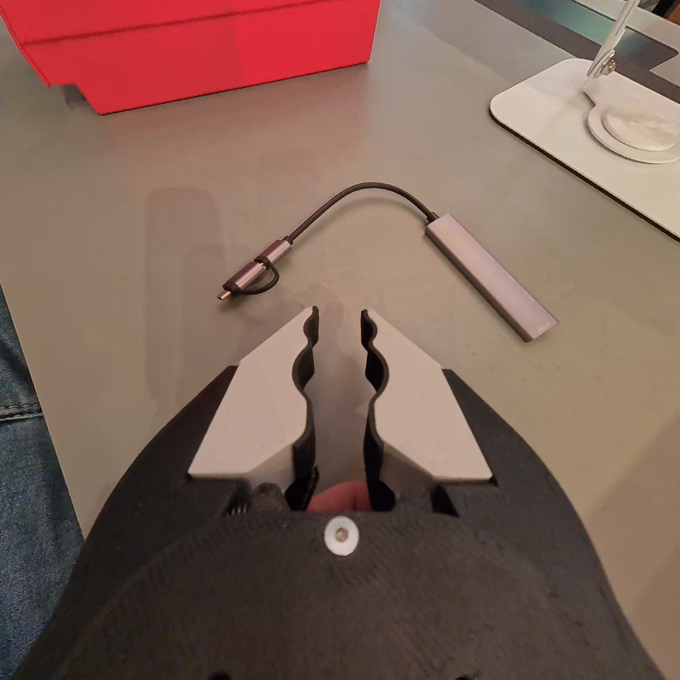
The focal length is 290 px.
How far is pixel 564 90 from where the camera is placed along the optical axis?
285 millimetres

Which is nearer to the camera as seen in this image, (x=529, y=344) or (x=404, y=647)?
(x=404, y=647)

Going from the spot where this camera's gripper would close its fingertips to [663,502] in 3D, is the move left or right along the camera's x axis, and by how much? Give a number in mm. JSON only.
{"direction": "right", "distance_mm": 165}

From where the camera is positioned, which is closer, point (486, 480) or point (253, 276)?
point (486, 480)

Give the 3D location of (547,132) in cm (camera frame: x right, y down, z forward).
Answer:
(18.8, -18.8, 25.8)

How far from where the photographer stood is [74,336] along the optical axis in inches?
6.69

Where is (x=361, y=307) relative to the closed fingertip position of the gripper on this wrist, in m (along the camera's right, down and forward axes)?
(0.014, -0.006, 0.033)

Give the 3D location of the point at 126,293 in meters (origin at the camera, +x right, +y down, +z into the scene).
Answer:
(-0.137, -0.030, 0.183)

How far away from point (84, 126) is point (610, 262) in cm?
43.4

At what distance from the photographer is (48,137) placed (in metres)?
0.24

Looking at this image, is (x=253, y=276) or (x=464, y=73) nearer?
(x=253, y=276)

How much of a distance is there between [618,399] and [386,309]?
0.14 meters

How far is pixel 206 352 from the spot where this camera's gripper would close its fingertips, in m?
0.08

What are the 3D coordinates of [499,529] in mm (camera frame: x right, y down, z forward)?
(31, 36, 54)

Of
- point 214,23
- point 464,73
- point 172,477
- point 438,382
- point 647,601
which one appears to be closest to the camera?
point 172,477

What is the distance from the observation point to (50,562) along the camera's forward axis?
160 mm

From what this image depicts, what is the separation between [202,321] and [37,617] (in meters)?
0.17

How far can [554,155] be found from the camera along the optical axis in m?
0.25

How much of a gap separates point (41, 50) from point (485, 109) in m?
0.36

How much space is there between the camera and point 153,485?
61 mm

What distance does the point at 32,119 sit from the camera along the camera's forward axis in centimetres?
24.4

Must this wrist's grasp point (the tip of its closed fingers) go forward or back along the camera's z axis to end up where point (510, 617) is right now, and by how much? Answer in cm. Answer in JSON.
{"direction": "back", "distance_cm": 11.1}

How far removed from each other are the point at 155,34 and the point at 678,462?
445mm

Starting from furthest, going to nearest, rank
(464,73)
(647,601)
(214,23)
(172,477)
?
(464,73)
(214,23)
(647,601)
(172,477)

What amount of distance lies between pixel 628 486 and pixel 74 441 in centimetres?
28.8

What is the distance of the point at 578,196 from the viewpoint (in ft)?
0.76

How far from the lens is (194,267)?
19.2cm
